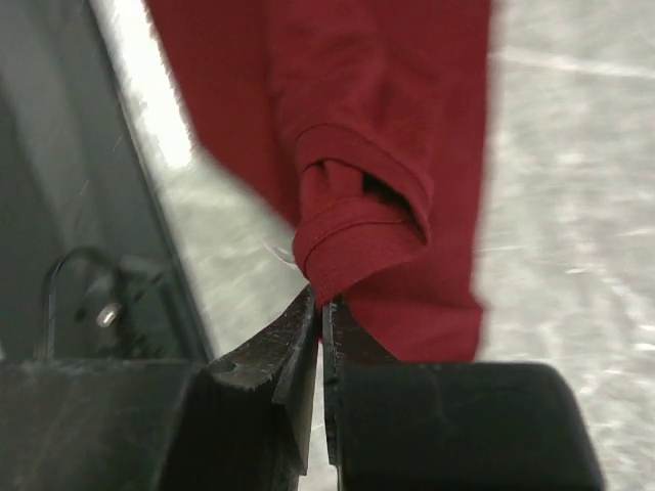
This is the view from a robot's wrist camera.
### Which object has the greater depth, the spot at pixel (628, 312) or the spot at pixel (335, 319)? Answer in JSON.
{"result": "spot at pixel (628, 312)"}

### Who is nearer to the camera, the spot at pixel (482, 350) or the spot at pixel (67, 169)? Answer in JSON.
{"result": "spot at pixel (67, 169)"}

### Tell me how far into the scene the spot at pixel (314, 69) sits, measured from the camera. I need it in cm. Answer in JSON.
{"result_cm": 24.3}

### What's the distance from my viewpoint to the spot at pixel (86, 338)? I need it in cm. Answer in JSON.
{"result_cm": 26.8}

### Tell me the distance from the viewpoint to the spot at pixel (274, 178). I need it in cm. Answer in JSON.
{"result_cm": 26.8}

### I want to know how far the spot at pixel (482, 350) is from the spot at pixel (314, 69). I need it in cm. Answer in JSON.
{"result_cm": 23.5}

